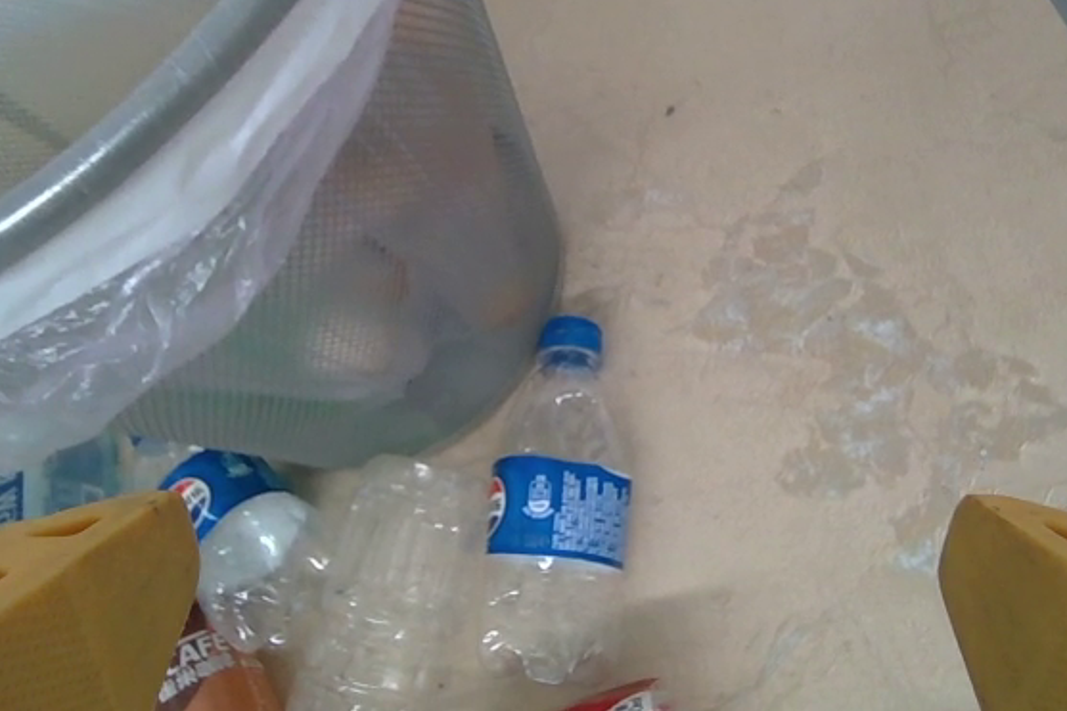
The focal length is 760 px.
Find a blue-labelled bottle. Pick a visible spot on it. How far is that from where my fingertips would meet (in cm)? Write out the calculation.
Where the fingertips would meet: pixel (568, 530), depth ≈ 9.4 cm
Blue-labelled bottle: pixel (560, 483), depth ≈ 32.5 cm
Ahead = object depth - fingertip depth = 32.5 - 9.4 = 23.1 cm
Right of the fingertips ≈ -0.2 cm
Down from the fingertips ≈ 6.4 cm
Total distance = sqrt(ahead^2 + right^2 + down^2) = sqrt(23.1^2 + (-0.2)^2 + 6.4^2) = 24.0 cm
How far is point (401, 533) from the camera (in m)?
0.317
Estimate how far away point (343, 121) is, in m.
0.172
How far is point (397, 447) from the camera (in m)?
0.356
